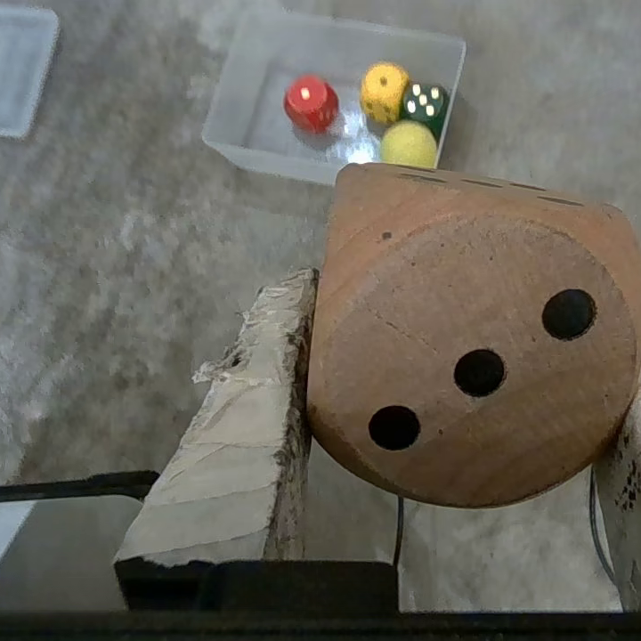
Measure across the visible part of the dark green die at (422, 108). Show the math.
True span ≈ 5.0 cm
Endpoints: (402, 103), (445, 114)
Span in the image = √((445 − 402)² + (114 − 103)²) = 44 px
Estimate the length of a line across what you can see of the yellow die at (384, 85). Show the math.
True span ≈ 6.4 cm
Endpoints: (374, 119), (391, 63)
Span in the image = √((391 − 374)² + (119 − 63)²) = 59 px
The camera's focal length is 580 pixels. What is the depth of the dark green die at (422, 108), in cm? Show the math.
Distance from the camera = focal length × true span / span in the image = 580 × 5.0 / 44 = 65.9 cm
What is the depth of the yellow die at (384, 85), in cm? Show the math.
Distance from the camera = focal length × true span / span in the image = 580 × 6.4 / 59 = 62.9 cm
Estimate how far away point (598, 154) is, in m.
0.663
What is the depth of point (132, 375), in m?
0.668
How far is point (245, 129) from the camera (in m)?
0.713
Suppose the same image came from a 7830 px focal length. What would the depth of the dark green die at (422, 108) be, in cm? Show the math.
Distance from the camera = focal length × true span / span in the image = 7830 × 5.0 / 44 = 889.8 cm
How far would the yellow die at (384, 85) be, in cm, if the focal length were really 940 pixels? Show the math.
Distance from the camera = focal length × true span / span in the image = 940 × 6.4 / 59 = 102.0 cm
